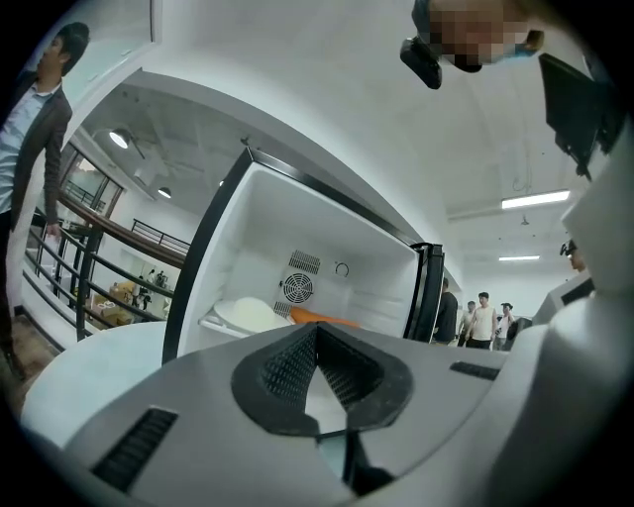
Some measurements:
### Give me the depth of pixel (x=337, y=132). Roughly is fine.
~1206 millimetres.

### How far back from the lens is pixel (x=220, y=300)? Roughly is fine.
~278 millimetres.

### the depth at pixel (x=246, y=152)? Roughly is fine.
~184 millimetres.

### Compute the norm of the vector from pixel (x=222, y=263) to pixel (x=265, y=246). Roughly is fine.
~159 millimetres.

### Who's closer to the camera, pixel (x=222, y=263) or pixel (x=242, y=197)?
Pixel (x=242, y=197).

